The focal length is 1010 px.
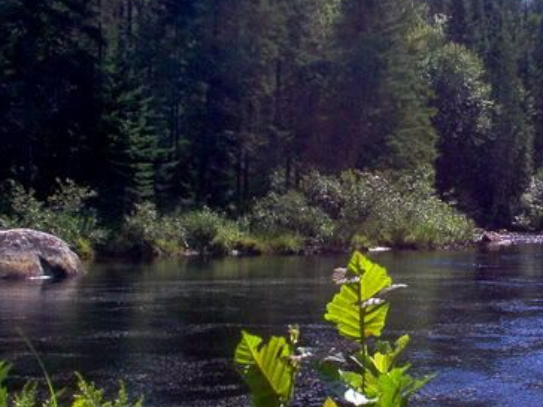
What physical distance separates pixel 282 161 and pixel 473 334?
2903cm

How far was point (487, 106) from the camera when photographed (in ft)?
186

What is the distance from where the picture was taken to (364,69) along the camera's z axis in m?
46.9

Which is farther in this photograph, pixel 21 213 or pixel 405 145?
pixel 405 145

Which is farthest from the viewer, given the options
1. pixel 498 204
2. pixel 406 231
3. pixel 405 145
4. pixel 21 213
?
pixel 498 204

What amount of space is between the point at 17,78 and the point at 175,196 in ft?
23.7

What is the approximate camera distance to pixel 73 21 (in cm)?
3737

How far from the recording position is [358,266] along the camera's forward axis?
6.11 feet

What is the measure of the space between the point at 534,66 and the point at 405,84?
80.7 ft

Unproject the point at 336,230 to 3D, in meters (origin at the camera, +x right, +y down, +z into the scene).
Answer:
(2.36, 0.97, 36.73)

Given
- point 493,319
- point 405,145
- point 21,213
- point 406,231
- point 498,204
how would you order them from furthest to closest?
point 498,204
point 405,145
point 406,231
point 21,213
point 493,319

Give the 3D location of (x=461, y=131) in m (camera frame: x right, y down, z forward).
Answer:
(10.55, -3.98, 55.47)

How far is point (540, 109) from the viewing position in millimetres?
65132

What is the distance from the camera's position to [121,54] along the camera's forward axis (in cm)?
4090

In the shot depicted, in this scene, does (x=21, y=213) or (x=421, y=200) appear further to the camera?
(x=421, y=200)

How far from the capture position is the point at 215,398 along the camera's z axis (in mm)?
11103

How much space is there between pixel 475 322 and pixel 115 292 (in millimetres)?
7895

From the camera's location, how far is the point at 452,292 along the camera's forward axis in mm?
21663

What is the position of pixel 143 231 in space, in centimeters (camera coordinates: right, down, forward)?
(-396, 88, 3245)

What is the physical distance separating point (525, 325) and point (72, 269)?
12760 millimetres

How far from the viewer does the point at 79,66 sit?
36830 millimetres

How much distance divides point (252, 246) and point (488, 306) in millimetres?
15994
